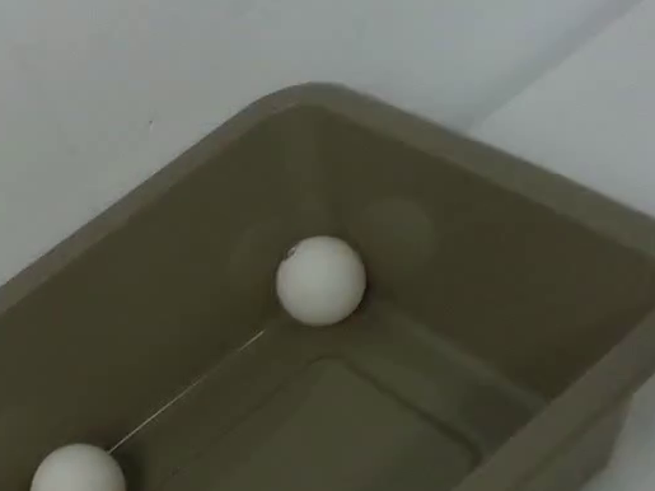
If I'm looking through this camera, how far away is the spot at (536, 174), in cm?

About 45.2 cm

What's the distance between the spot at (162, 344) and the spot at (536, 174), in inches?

About 6.7 in

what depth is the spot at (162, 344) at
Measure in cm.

About 49.9 cm

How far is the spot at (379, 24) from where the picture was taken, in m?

About 0.543 m

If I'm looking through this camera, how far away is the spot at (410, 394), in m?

About 0.510 m

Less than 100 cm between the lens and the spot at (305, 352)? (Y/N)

Y

